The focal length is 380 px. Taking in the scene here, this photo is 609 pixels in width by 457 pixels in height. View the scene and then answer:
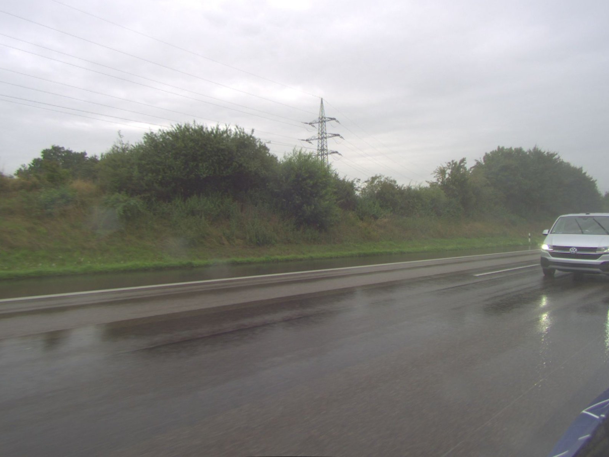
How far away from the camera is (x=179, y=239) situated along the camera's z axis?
17.0 metres

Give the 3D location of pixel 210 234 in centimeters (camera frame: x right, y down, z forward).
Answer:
(-467, 26, 1860)

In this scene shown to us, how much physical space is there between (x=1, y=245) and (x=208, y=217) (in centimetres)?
914

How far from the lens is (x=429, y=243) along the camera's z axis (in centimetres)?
2879

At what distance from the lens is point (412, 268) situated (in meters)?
13.3

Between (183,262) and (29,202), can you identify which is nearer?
(183,262)

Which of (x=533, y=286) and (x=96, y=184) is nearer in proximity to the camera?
(x=533, y=286)

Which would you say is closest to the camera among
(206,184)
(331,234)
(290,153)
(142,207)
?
(142,207)

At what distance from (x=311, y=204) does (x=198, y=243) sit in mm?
8302

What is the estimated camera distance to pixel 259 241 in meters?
19.4

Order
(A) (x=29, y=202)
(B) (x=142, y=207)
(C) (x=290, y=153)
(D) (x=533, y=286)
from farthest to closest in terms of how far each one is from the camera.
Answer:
(C) (x=290, y=153), (B) (x=142, y=207), (A) (x=29, y=202), (D) (x=533, y=286)

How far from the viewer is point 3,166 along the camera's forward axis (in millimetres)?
16516

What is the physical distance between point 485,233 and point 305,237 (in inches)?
915

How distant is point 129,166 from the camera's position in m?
19.1

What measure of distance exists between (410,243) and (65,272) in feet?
71.5

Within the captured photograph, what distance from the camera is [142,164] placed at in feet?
64.3

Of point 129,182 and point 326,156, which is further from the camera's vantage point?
point 326,156

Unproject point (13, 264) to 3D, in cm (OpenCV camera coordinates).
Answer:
(-947, 112, 1197)

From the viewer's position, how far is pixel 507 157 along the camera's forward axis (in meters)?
53.2

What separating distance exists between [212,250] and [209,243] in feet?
1.60

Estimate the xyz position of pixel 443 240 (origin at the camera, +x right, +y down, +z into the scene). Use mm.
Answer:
(11104, 888, 30648)

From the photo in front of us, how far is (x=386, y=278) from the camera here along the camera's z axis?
10.8 m

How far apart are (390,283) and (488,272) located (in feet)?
14.9
